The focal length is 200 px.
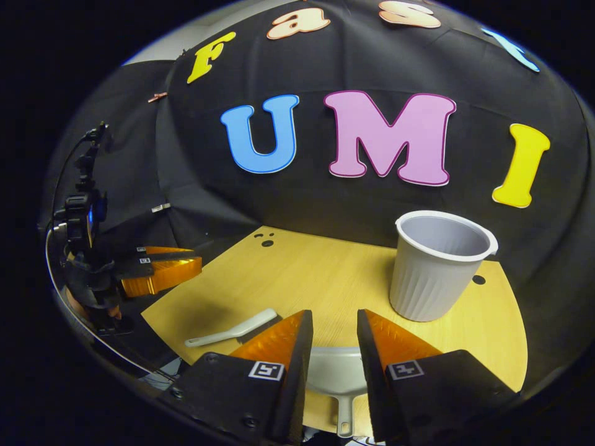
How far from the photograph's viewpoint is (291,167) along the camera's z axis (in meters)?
0.691

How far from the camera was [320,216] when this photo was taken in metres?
0.777

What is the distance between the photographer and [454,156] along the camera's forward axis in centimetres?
38.8

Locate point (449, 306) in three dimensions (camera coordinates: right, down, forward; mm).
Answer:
(338, 221, 319)

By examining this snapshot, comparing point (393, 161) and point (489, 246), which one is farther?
point (393, 161)

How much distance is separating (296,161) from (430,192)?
17.97 inches

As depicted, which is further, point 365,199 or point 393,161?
point 365,199

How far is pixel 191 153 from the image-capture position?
2.924ft

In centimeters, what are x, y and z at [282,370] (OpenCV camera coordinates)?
(-1.1, 7.5, 6.6)

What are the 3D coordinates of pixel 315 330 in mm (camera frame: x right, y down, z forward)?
(32, 305, 430)

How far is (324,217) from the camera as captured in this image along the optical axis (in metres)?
0.773

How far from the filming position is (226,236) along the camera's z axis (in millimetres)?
1043

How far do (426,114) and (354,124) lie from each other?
0.211 m

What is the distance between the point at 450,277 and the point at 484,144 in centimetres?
42.4

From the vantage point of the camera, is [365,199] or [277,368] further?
[365,199]

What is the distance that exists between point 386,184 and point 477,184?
29.3 cm

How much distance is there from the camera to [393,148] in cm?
47.4

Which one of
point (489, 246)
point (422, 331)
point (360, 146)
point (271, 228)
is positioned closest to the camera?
point (489, 246)

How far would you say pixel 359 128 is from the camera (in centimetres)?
49.0

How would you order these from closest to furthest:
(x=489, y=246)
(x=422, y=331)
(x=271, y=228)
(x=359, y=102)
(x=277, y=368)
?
1. (x=277, y=368)
2. (x=489, y=246)
3. (x=422, y=331)
4. (x=359, y=102)
5. (x=271, y=228)

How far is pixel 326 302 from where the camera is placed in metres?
0.519

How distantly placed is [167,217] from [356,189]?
937 mm

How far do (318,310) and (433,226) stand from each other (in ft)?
1.378
